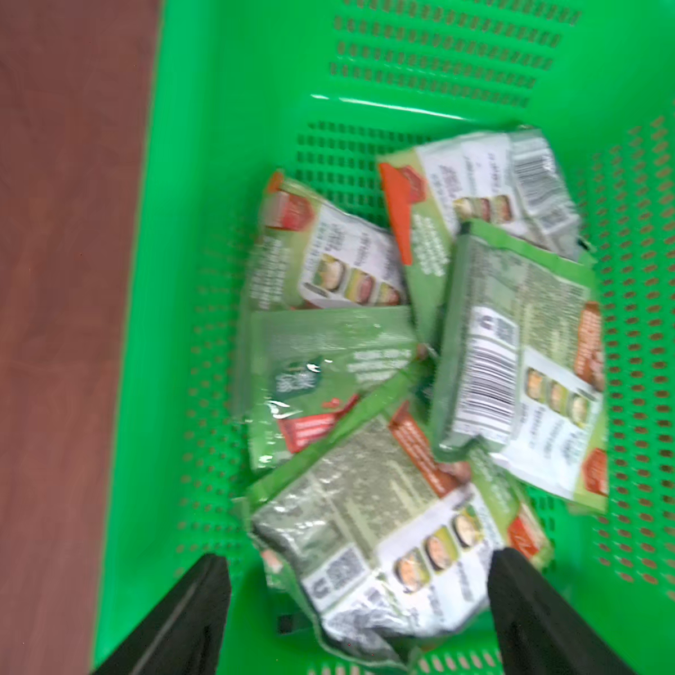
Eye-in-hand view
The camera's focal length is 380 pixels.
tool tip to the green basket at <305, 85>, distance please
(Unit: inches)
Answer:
I'd put it at 9.5 in.
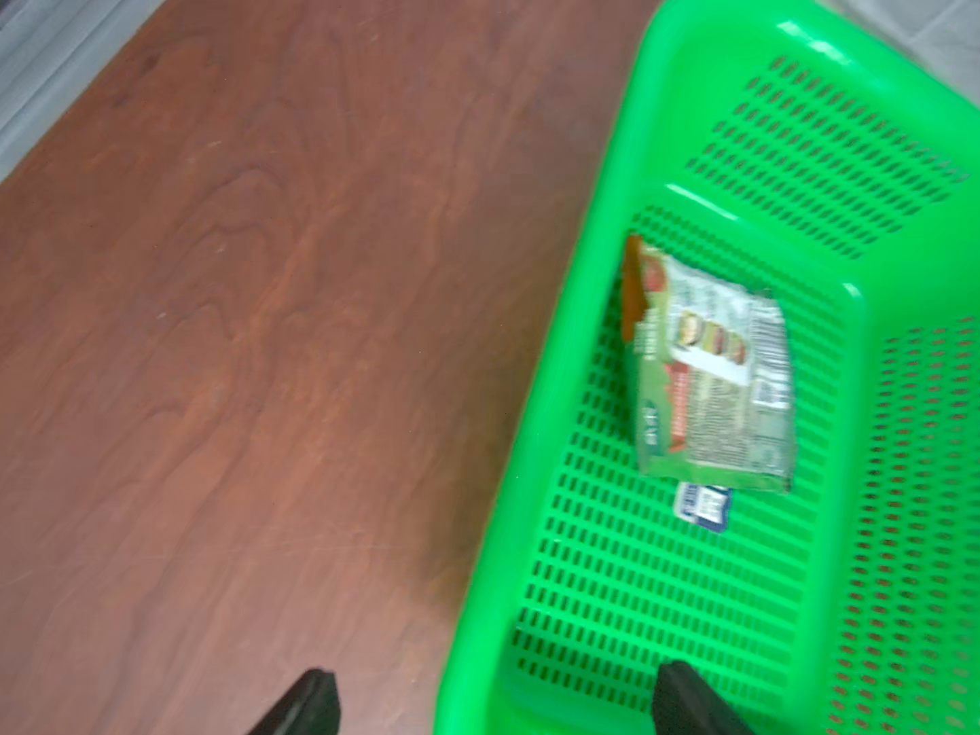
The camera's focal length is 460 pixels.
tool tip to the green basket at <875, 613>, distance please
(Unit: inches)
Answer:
I'd put it at 10.5 in.
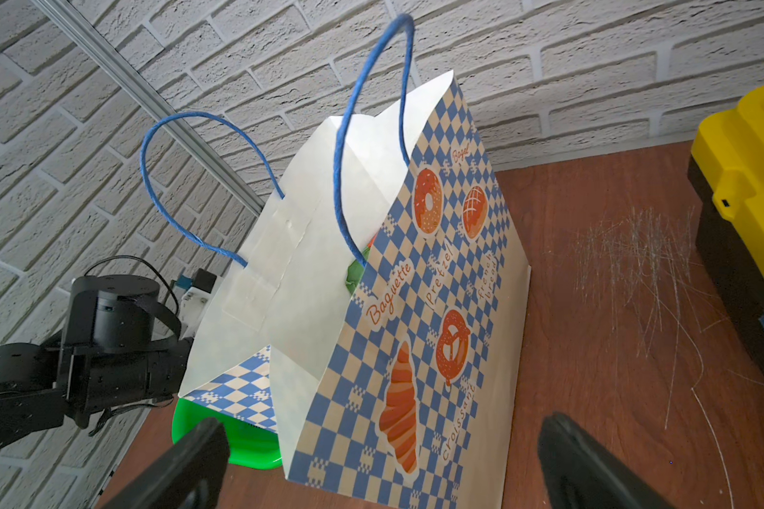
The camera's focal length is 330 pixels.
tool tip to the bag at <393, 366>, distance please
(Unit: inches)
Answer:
I'd put it at 4.2 in.
